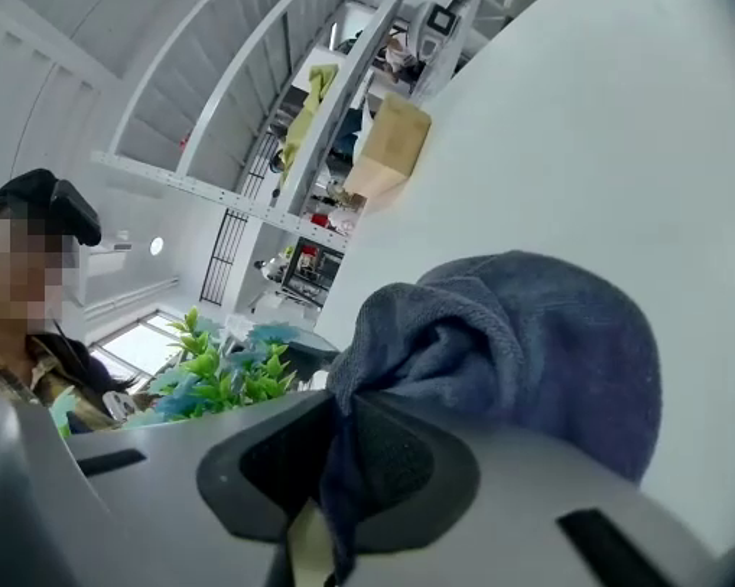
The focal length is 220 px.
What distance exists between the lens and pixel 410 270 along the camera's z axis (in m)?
0.231

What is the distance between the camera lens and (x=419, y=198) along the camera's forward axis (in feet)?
0.856

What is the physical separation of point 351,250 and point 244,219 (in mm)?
6975

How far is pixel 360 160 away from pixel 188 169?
74.1 cm

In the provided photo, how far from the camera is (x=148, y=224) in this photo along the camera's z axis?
13.213 ft

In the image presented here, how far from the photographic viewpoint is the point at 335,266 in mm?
3396

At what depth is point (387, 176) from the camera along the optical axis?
0.332 m

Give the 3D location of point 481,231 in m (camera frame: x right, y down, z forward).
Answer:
(0.083, -0.044, 0.148)

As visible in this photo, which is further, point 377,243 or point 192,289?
point 192,289

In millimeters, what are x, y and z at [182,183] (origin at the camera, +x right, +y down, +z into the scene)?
(-665, -403, 575)

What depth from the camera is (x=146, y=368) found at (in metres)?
3.187

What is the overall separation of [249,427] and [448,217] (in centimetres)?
21.1

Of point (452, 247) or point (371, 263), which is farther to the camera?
point (371, 263)

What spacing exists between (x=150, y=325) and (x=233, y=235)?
3.650 m

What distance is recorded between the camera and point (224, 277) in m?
6.283

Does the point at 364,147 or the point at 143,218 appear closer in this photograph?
the point at 364,147

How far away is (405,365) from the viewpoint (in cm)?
10.2

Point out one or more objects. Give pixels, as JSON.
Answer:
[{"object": "blue cloth", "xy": [522, 356]}]
